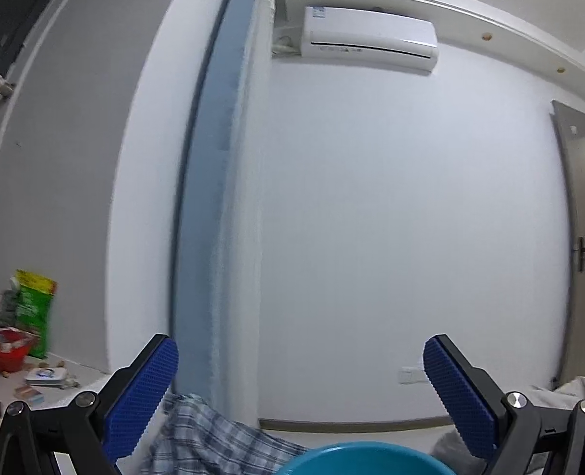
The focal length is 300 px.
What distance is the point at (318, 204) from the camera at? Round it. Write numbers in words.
five feet

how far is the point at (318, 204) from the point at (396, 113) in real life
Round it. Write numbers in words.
two feet

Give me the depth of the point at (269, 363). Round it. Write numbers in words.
five feet

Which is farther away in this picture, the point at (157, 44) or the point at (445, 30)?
the point at (445, 30)

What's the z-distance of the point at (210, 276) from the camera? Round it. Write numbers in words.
three feet

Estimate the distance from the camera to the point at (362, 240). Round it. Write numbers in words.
five feet

